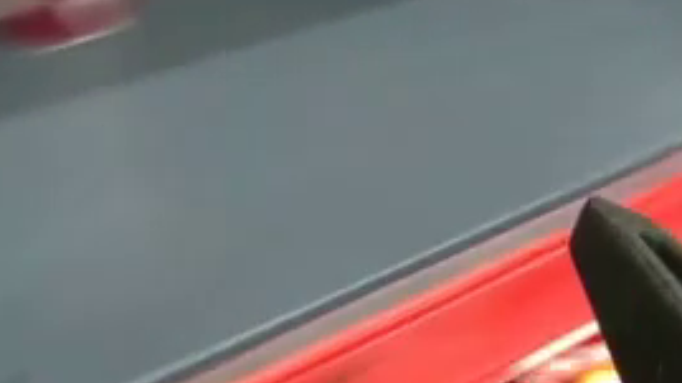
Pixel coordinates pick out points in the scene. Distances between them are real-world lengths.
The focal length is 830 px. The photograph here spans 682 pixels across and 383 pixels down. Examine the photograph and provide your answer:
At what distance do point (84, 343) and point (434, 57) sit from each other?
0.19 metres

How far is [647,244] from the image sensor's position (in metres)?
0.12

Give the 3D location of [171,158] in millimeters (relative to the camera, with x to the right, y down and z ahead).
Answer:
(-55, -11, 266)

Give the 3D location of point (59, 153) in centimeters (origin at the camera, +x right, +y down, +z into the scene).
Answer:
(-9.1, -1.3, 26.0)

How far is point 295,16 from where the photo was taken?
34.0 cm

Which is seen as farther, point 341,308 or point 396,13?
point 396,13

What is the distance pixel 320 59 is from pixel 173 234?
0.358 feet

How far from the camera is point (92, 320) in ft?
0.69

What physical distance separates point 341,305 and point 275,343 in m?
0.02

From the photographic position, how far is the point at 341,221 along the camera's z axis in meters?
0.26

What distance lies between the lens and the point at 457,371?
25.4 cm

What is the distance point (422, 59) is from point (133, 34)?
11.0cm

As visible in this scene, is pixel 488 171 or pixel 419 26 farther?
pixel 419 26

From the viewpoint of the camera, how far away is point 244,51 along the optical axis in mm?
316

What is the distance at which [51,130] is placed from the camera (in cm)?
26.8

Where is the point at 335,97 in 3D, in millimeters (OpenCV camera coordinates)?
(-3, -33, 304)

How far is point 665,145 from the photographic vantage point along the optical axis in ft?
1.04

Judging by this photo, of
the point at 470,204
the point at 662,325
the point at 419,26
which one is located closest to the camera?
the point at 662,325

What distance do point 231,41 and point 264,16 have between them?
0.02 meters

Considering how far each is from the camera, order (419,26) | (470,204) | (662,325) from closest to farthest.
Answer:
(662,325) < (470,204) < (419,26)

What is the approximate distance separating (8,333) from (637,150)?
0.22m

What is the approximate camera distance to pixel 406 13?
0.35 meters
